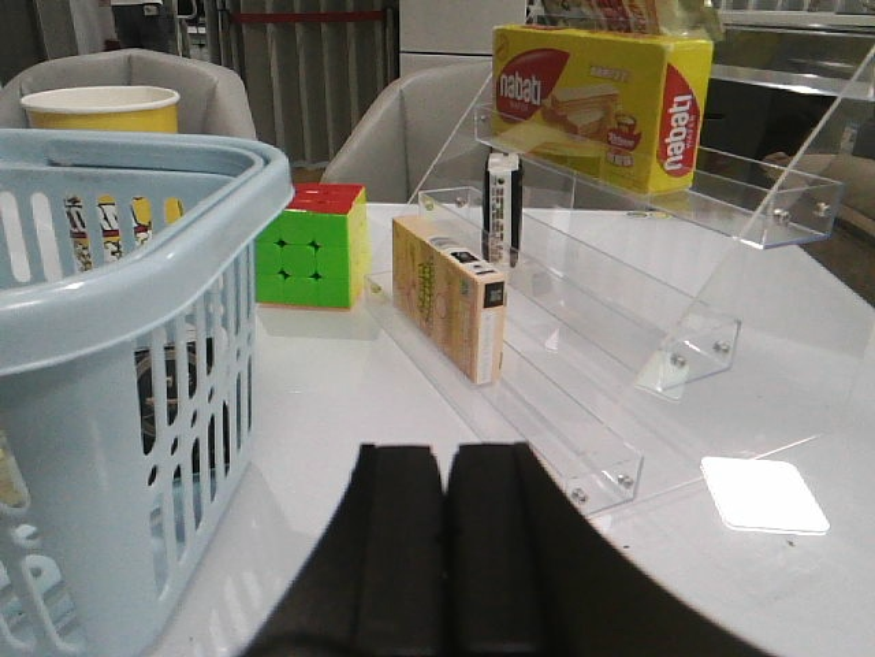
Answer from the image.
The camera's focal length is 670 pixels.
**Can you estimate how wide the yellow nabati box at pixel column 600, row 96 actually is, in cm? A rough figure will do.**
9 cm.

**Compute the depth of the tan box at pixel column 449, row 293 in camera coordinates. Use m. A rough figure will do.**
0.51 m.

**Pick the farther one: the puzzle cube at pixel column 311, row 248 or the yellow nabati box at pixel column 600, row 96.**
The puzzle cube.

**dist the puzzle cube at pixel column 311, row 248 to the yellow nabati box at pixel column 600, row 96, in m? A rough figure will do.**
0.27 m.

